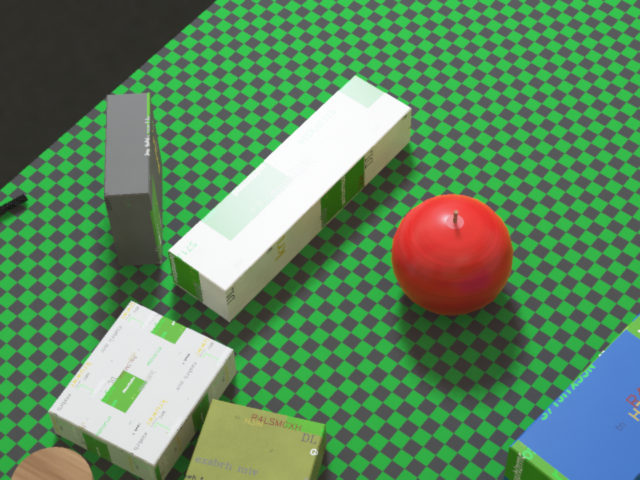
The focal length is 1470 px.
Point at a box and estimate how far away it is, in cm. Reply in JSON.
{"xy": [290, 197], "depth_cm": 94.3}
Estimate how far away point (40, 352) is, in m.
0.921
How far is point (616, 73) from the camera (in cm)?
104.7
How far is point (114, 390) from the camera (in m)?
0.872
